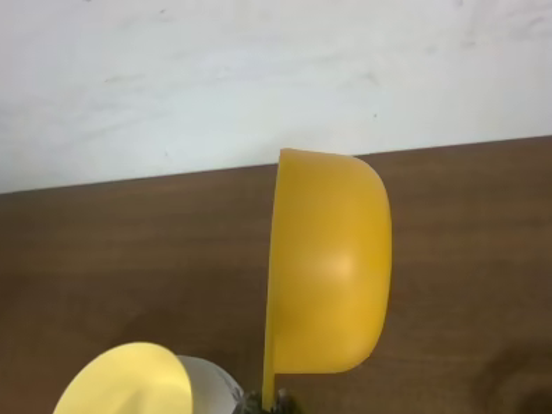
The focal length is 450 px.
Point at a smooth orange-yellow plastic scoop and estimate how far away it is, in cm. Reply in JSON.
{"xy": [331, 227], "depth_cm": 9.8}
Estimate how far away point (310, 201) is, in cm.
10.1
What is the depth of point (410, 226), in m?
0.45
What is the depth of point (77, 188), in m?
0.66
